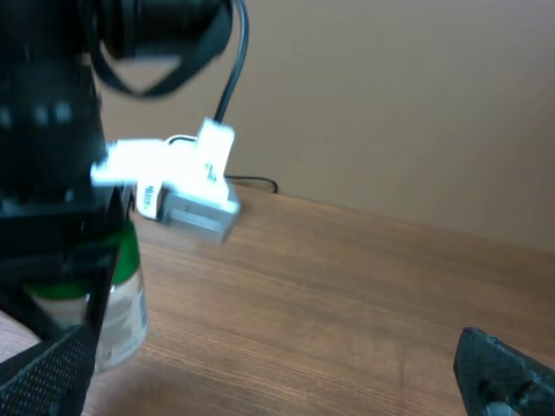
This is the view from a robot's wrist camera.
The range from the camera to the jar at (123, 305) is 215 mm.
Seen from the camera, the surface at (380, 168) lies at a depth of 599 mm.
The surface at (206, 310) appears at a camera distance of 368 mm.
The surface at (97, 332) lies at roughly 200 mm from the camera.
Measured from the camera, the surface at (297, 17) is 532 mm away.
